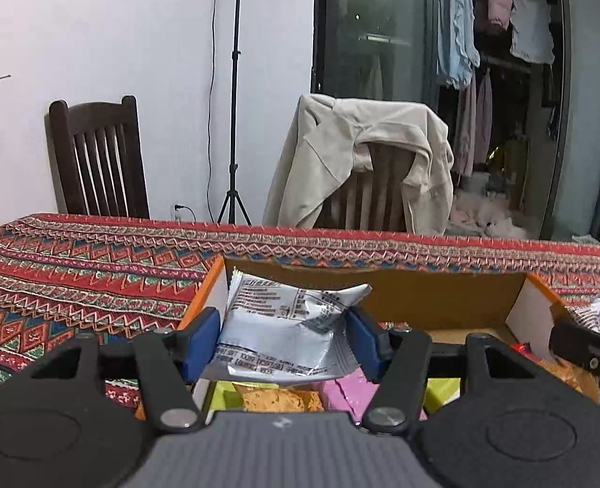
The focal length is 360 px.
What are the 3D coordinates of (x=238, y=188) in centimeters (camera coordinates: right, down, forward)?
(-31.2, -28.1, 176.8)

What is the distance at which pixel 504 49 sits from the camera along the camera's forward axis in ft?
7.73

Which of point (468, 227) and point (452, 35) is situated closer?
point (452, 35)

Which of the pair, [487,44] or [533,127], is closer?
[487,44]

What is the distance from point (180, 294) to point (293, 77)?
1.54m

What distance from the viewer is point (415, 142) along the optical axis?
1.03 m

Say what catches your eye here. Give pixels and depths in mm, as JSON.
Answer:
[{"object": "lamp stand", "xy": [234, 76], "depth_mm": 1536}, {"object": "open cardboard box", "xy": [430, 291], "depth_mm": 334}, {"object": "crumpled silver snack packet", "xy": [281, 325], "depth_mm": 139}, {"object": "red patterned cloth", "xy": [72, 263], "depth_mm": 423}, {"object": "beige jacket", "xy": [359, 158], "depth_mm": 1071}]

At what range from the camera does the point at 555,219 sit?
204.7 cm

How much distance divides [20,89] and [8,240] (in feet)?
1.04

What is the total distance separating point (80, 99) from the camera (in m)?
0.71

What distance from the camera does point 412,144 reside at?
1031mm

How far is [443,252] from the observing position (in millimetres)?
538

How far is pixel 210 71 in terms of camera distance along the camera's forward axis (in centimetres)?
156.0

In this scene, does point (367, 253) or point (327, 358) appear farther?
point (367, 253)

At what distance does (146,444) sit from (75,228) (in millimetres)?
609

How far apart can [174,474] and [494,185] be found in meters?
4.00

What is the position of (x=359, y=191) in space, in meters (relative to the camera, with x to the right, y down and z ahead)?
(0.194, -0.169, 1.132)

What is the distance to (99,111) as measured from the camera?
777mm
